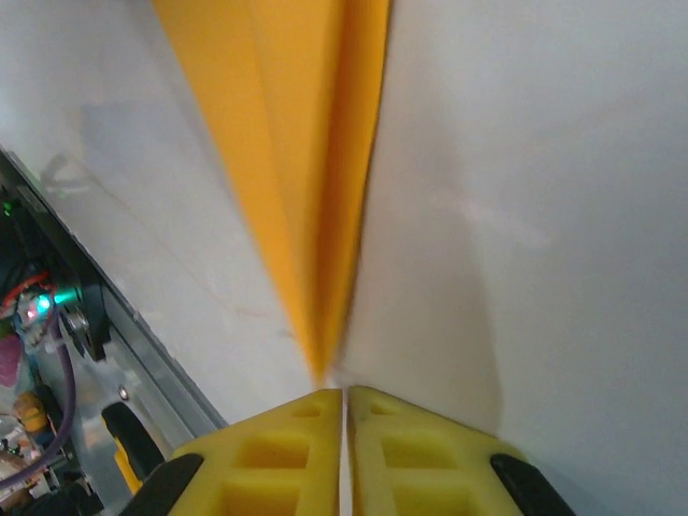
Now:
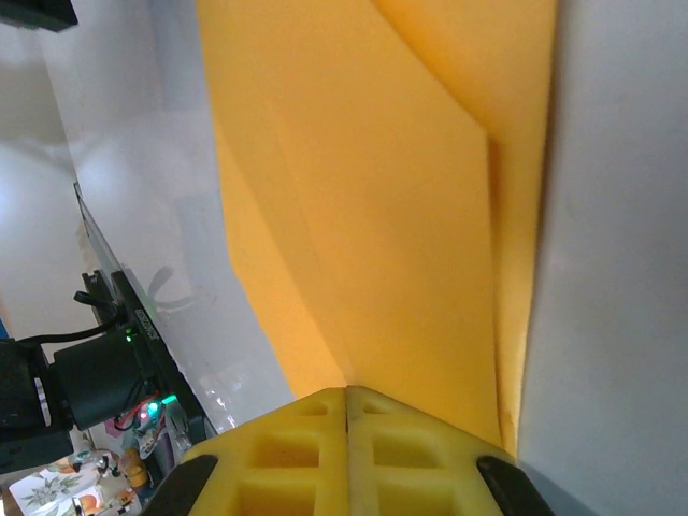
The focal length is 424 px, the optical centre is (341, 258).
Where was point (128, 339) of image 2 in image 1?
[7, 213]
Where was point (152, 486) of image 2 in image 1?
[52, 429]
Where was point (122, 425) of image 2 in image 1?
[0, 317]
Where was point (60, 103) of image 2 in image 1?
out of view
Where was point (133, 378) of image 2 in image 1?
[14, 257]
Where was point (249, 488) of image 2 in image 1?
on the gripper
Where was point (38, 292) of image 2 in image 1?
out of view
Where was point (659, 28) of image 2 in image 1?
out of view
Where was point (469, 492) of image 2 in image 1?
on the gripper
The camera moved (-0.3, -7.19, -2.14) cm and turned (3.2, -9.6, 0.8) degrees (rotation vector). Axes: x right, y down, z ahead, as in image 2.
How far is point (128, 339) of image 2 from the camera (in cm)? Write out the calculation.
In image 1: (7, 213)
Lens distortion: small
Corrected for the turn = (7, 213) rotated by (-3.2, 9.6, -0.8) degrees = (110, 244)
Parallax in y = 244 - 339 = -95 px
Pixels from centre = 244 - 258 = -14 px
Depth = (focal length * move down - pixels from centre * move ahead) / parallax = (424 * (-7.19) - (-14) * (-2.14)) / (-95) = (-3048.56 - 29.96) / (-95) = -3078.52 / (-95) = 32.4 cm
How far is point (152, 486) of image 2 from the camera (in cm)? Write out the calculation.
In image 1: (52, 429)
Lens distortion: small
Corrected for the turn = (52, 429) rotated by (-3.2, 9.6, -0.8) degrees = (143, 443)
Parallax in y = 443 - 486 = -43 px
Pixels from centre = 443 - 258 = 185 px
Depth = (focal length * move down - pixels from centre * move ahead) / parallax = (424 * (-7.19) - 185 * (-2.14)) / (-43) = (-3048.56 - (-395.9)) / (-43) = -2652.66 / (-43) = 61.7 cm
